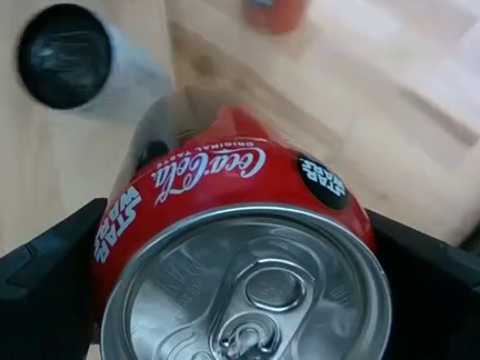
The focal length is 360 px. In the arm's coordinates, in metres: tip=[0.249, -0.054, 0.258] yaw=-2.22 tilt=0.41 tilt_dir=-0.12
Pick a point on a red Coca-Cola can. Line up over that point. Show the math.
Red Coca-Cola can: at (233, 260)
Going straight down, the gripper lands at: (234, 219)
Error right in the picture ≈ 0.005 m
Error up in the picture ≈ 0.000 m
Picture right, in the arm's axes = (cos(yaw), sin(yaw)) = (cos(-2.22), sin(-2.22)) = (-0.605, -0.797)
Picture up, in the arm's axes = (-sin(yaw), cos(yaw)) = (0.797, -0.605)
Move = error right × picture right + error up × picture up = 0.005 × (-0.605, -0.797) + 0.000 × (0.797, -0.605) = (-0.003, -0.004) m
Target = tip + move = (0.249, -0.054) + (-0.003, -0.004) = (0.246, -0.058) m
Length of the move = √((-0.003)² + (-0.004)²) = 0.005 m
Lined up already (within 0.02 m)? 0.005 < 0.02, so yes
